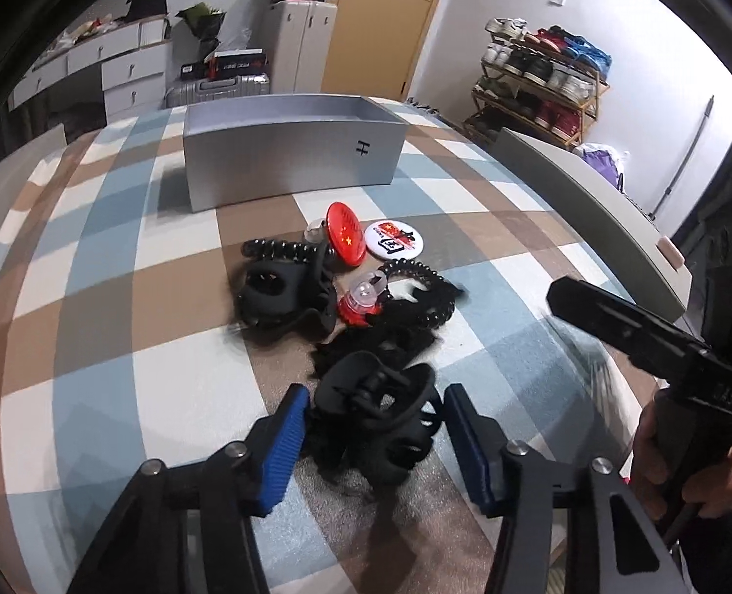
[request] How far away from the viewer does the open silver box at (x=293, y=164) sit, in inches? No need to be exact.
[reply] 8 in from the camera.
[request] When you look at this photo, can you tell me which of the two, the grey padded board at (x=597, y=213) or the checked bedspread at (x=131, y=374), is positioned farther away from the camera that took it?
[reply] Looks like the grey padded board.
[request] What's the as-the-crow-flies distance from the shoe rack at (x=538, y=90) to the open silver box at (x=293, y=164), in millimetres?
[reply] About 1559 mm apart.
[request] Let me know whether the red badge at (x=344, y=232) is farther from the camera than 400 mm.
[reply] No
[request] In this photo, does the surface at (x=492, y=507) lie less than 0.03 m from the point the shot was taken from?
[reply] No
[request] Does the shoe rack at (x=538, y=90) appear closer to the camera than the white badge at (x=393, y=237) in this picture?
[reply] No
